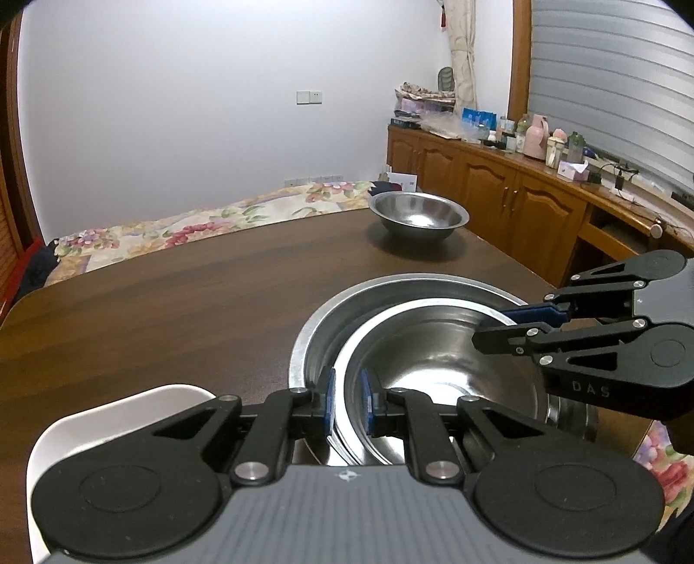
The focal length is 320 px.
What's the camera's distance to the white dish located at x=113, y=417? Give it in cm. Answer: 15.4 centimetres
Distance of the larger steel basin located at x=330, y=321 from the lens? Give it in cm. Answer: 18.8 centimetres
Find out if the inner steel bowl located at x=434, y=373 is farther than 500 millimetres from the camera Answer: no
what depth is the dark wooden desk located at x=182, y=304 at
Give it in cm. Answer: 29.5 centimetres
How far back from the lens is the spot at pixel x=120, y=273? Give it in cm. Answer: 33.8 centimetres
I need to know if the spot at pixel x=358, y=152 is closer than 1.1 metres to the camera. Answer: no
